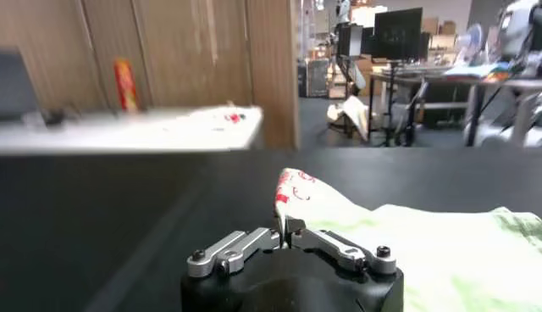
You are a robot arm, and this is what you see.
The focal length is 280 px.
- Judging from the image, how far is the point at (440, 250) from the spot at pixel (314, 63)? Answer in feet. Reply in plain English.
- Somewhere around 19.7 feet.
- Compare the spot at pixel (314, 63) with the spot at pixel (148, 126): which one is closer to the camera? Reply in plain English.
- The spot at pixel (148, 126) is closest.
- Depth reading at the point at (440, 250)? Answer in feet. Reply in plain English.
- 0.9 feet from the camera.
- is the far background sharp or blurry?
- a bit blurry
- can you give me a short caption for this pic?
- gripper holding a cloth's corner
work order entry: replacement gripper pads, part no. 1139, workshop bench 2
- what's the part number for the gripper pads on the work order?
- 1139
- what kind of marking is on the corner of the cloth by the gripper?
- it has small red markings on a white background.
